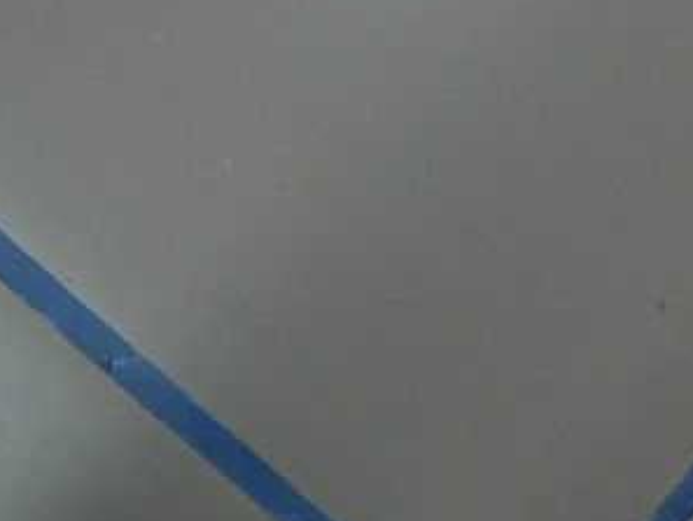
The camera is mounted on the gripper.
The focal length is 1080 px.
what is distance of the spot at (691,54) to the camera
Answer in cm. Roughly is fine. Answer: 33
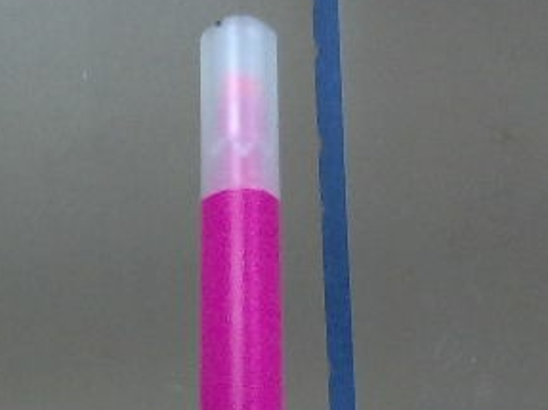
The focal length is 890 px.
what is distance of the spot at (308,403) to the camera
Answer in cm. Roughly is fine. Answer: 35
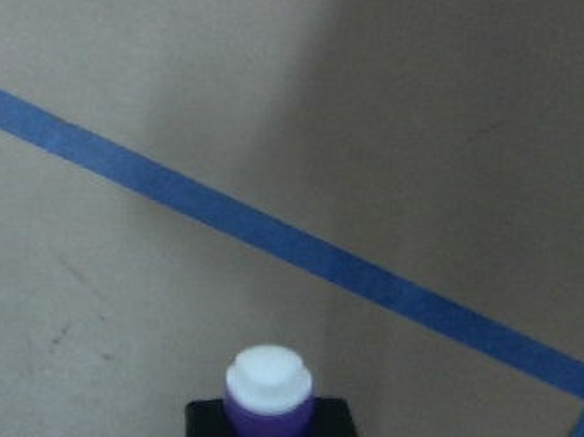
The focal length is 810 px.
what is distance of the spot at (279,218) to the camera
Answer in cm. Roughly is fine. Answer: 22
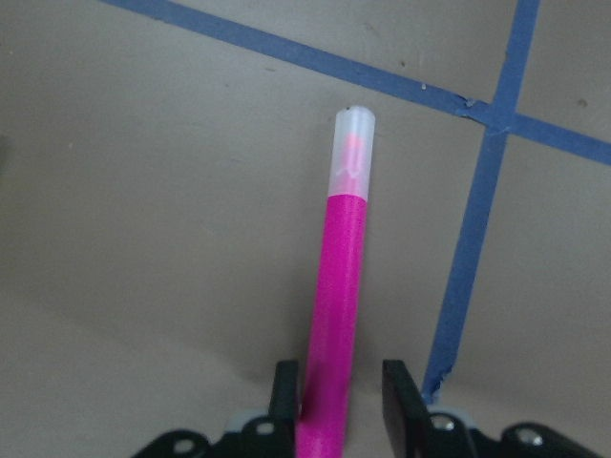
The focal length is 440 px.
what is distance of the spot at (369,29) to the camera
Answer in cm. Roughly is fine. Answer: 19
